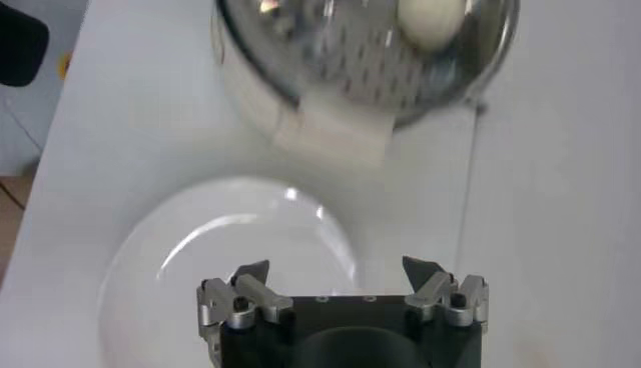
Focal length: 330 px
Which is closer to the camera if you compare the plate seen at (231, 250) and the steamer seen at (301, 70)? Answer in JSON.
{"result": "steamer"}
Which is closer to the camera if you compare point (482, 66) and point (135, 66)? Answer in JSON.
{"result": "point (482, 66)"}
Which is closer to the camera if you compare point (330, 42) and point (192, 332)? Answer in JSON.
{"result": "point (330, 42)"}
